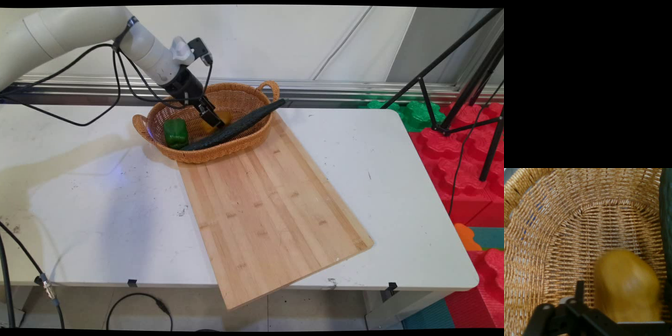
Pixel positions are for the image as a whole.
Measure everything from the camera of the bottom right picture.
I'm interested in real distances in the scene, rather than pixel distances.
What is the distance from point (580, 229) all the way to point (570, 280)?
64mm

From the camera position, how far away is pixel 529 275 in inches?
9.24

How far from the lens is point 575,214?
0.869 feet

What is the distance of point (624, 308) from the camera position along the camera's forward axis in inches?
7.10

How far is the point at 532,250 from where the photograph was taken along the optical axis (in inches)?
9.52

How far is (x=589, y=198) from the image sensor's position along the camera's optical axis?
10.46 inches

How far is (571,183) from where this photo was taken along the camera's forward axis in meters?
0.250

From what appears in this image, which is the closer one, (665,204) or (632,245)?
(665,204)

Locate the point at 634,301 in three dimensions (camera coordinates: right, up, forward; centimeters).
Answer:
(3.9, -4.1, 17.9)

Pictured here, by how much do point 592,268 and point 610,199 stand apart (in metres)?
0.091

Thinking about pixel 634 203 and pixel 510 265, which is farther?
pixel 634 203

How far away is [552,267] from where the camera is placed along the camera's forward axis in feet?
0.818

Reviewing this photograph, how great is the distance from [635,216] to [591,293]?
0.359 feet

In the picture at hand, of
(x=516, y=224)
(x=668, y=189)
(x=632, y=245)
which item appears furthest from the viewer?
(x=632, y=245)

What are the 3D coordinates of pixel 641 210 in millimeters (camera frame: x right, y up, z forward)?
(66, 52, 266)

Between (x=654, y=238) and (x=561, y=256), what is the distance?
0.112 meters

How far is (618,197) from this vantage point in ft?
0.879

